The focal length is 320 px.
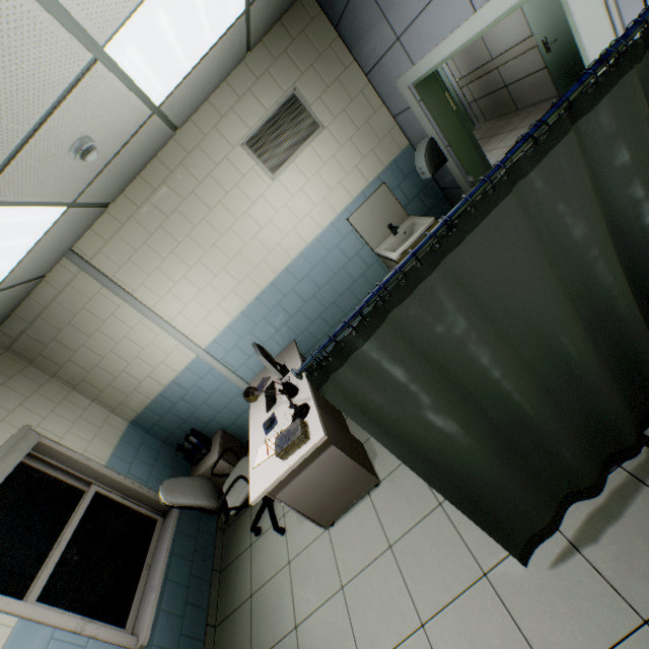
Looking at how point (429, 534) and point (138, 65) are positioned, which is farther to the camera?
point (429, 534)

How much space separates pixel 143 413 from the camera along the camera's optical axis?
412 centimetres

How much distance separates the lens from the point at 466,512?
4.72 ft

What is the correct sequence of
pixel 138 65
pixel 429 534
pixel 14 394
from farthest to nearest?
pixel 14 394
pixel 429 534
pixel 138 65

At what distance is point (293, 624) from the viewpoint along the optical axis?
2566 millimetres

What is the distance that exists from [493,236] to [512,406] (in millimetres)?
722

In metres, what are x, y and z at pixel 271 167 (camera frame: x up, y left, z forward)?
(1.68, 0.57, 3.48)

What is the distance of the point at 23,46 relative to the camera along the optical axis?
1.21 m

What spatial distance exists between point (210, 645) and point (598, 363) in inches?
151

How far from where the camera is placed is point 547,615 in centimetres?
166

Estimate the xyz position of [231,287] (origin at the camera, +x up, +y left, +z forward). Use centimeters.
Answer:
(44, 109, 382)

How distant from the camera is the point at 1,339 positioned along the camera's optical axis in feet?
11.5

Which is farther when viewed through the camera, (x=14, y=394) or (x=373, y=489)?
(x=14, y=394)

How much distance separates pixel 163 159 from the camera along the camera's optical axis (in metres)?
3.26

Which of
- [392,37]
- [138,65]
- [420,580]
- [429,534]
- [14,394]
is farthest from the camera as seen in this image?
[14,394]

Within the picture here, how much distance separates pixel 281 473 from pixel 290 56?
3.84 m

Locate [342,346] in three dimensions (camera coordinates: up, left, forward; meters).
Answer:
(-0.07, -0.06, 1.08)

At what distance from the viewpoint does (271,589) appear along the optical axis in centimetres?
293

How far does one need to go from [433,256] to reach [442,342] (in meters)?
0.32

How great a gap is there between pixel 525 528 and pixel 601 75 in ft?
6.36

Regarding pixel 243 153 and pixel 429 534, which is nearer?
pixel 429 534

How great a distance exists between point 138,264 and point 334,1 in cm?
313

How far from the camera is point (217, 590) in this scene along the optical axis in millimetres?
3361
